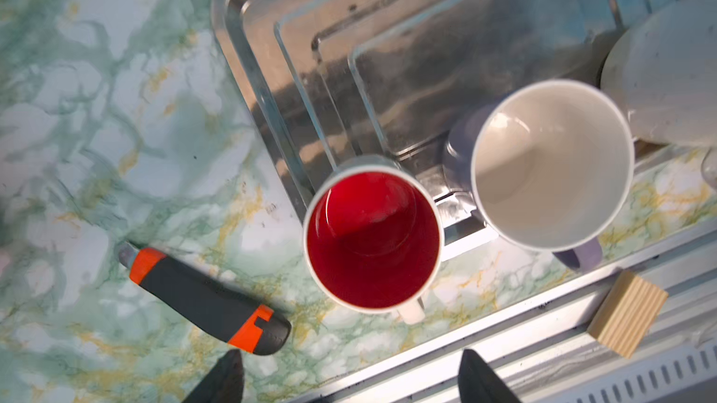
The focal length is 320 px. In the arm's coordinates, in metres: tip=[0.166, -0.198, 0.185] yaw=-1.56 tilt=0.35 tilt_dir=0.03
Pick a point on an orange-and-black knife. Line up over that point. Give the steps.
Orange-and-black knife: at (210, 302)
Where the gripper would land: (344, 225)
Error right in the picture ~ -0.114 m
Error up in the picture ~ -0.061 m
Picture right, in the arm's axes = (cos(yaw), sin(yaw)) = (cos(-1.56), sin(-1.56)) = (0.011, -1.000)
Picture up, in the arm's axes = (-sin(yaw), cos(yaw)) = (1.000, 0.011)
Move = error right * picture right + error up * picture up = -0.114 * (0.011, -1.000) + (-0.061) * (1.000, 0.011) = (-0.062, 0.113) m
New position = tip + move = (0.166, -0.198) + (-0.062, 0.113) = (0.104, -0.085) m
Distance to move = sqrt((-0.062)**2 + 0.113**2) = 0.129 m
Lined up already (within 0.02 m)? 0.129 >= 0.02, so no
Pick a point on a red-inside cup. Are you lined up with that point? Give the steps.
Red-inside cup: at (373, 241)
Where the gripper would land: (344, 225)
Error right in the picture ~ 0.025 m
Error up in the picture ~ -0.012 m
Picture right, in the arm's axes = (cos(yaw), sin(yaw)) = (cos(-1.56), sin(-1.56)) = (0.011, -1.000)
Picture up, in the arm's axes = (-sin(yaw), cos(yaw)) = (1.000, 0.011)
Move = error right * picture right + error up * picture up = 0.025 * (0.011, -1.000) + (-0.012) * (1.000, 0.011) = (-0.012, -0.025) m
New position = tip + move = (0.166, -0.198) + (-0.012, -0.025) = (0.154, -0.223) m
Distance to move = sqrt((-0.012)**2 + (-0.025)**2) = 0.028 m
Lined up (within 0.02 m)? 0.028 >= 0.02, so no
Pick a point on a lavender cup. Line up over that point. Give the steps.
Lavender cup: at (551, 165)
Where the gripper would land: (344, 225)
Error right in the picture ~ 0.149 m
Error up in the picture ~ 0.049 m
Picture right, in the arm's axes = (cos(yaw), sin(yaw)) = (cos(-1.56), sin(-1.56)) = (0.011, -1.000)
Picture up, in the arm's axes = (-sin(yaw), cos(yaw)) = (1.000, 0.011)
Move = error right * picture right + error up * picture up = 0.149 * (0.011, -1.000) + 0.049 * (1.000, 0.011) = (0.051, -0.148) m
New position = tip + move = (0.166, -0.198) + (0.051, -0.148) = (0.217, -0.346) m
Distance to move = sqrt(0.051**2 + (-0.148)**2) = 0.157 m
Lined up already (within 0.02 m)? 0.157 >= 0.02, so no
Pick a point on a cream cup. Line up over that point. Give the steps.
Cream cup: at (679, 84)
Where the gripper would land: (344, 225)
Error right in the picture ~ 0.191 m
Error up in the picture ~ 0.095 m
Picture right, in the arm's axes = (cos(yaw), sin(yaw)) = (cos(-1.56), sin(-1.56)) = (0.011, -1.000)
Picture up, in the arm's axes = (-sin(yaw), cos(yaw)) = (1.000, 0.011)
Move = error right * picture right + error up * picture up = 0.191 * (0.011, -1.000) + 0.095 * (1.000, 0.011) = (0.097, -0.190) m
New position = tip + move = (0.166, -0.198) + (0.097, -0.190) = (0.263, -0.388) m
Distance to move = sqrt(0.097**2 + (-0.190)**2) = 0.213 m
Lined up already (within 0.02 m)? 0.213 >= 0.02, so no
